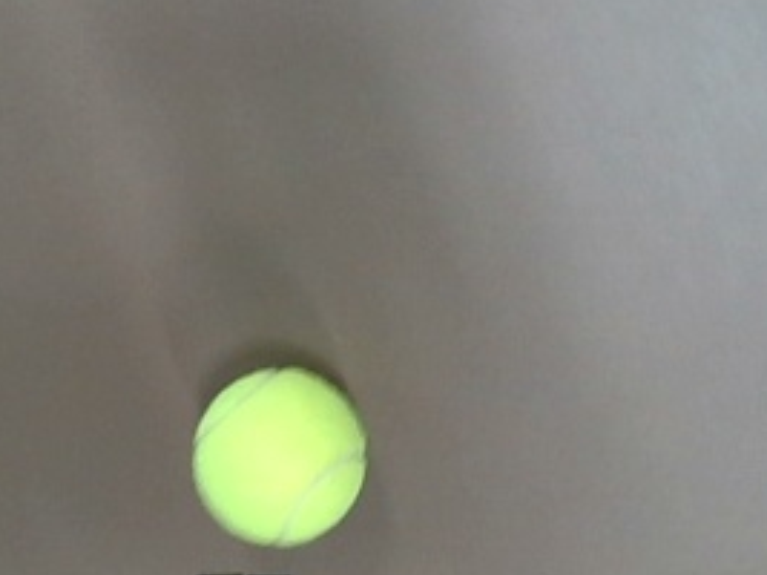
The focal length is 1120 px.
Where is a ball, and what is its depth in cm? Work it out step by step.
Location: (280, 444)
Edges: (280, 369), (280, 544)
Size in the image = 544 − 369 = 175 px
Real size ≈ 6.3 cm
Depth = focal length × real size / size in the image = 1120 × 6.3 / 175 = 40.3 cm
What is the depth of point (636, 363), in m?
0.428
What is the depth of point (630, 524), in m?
0.440
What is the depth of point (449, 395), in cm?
44.6
